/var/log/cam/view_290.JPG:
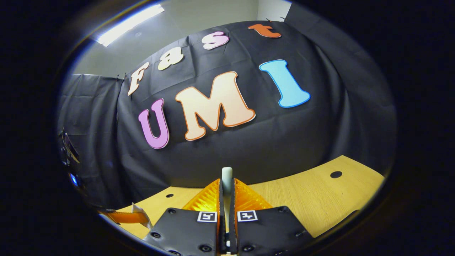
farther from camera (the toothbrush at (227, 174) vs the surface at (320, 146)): The surface at (320, 146)
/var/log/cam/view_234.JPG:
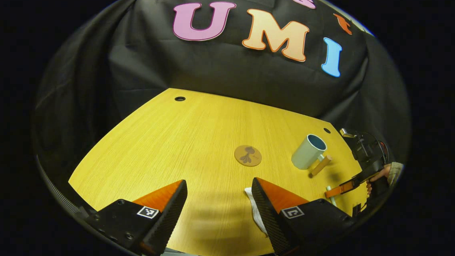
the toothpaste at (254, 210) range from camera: 222 mm
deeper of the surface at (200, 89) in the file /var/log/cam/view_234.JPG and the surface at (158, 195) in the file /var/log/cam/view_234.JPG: The surface at (200, 89) in the file /var/log/cam/view_234.JPG
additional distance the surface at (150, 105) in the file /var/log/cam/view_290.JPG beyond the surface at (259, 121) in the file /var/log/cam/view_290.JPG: 117 mm
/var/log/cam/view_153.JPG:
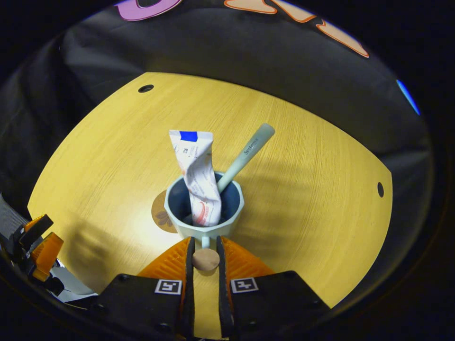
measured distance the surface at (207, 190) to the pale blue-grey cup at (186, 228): 47 mm
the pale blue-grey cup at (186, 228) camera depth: 129 mm
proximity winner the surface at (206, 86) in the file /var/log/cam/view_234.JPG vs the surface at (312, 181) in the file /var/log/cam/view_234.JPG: The surface at (312, 181) in the file /var/log/cam/view_234.JPG
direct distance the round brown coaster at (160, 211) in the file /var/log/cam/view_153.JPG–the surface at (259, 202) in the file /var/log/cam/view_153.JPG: 177 mm
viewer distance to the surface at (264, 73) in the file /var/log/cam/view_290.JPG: 482 mm
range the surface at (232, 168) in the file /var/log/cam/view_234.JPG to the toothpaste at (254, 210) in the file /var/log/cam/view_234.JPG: 138 mm
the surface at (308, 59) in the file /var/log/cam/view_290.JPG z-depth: 397 mm
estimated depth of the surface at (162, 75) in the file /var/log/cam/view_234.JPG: 596 mm
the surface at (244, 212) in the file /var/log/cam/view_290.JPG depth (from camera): 62 mm
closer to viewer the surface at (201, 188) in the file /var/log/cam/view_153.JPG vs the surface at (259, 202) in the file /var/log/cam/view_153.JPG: The surface at (201, 188) in the file /var/log/cam/view_153.JPG
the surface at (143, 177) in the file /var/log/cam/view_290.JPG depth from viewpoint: 592 mm
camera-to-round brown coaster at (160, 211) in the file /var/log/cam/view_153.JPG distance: 236 mm
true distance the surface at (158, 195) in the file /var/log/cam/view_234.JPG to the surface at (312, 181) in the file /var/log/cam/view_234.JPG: 413 mm
